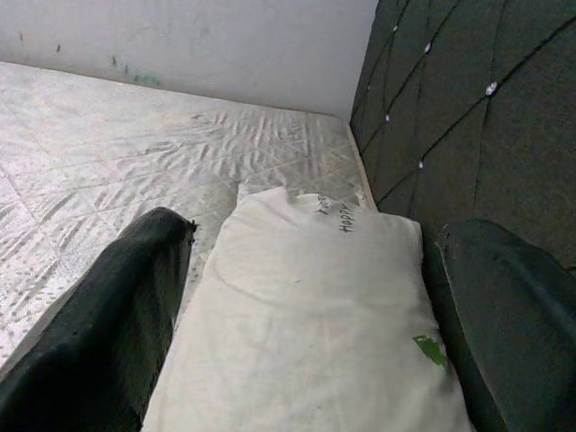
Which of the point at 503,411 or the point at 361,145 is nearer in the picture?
the point at 503,411

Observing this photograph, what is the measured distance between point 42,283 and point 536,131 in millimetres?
663

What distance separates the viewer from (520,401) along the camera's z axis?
73mm

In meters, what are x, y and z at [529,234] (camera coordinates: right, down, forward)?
(0.243, 0.018, 0.385)

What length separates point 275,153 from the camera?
1014 millimetres

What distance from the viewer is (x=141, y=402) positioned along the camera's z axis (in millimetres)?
75

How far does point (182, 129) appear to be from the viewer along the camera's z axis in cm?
105.0

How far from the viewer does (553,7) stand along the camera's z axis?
399 mm

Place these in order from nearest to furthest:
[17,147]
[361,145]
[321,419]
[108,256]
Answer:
[108,256] → [321,419] → [17,147] → [361,145]

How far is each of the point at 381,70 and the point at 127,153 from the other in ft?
2.18

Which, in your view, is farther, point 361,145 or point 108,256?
point 361,145

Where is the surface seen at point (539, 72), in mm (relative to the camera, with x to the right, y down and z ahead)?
(264, -151, 401)

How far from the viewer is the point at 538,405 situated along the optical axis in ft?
0.22

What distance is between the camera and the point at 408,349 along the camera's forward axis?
0.37 meters

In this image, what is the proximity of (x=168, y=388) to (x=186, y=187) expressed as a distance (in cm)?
52.9

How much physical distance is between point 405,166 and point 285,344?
487 millimetres

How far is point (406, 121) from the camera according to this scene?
0.76 m

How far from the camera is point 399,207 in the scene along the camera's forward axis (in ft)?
2.38

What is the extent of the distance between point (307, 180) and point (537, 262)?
85.8 cm

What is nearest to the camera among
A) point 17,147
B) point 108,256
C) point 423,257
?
point 108,256

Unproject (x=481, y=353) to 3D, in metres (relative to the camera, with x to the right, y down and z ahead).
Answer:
(0.043, 0.031, 0.086)

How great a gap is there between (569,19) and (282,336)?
0.41 metres

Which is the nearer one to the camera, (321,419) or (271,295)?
(321,419)
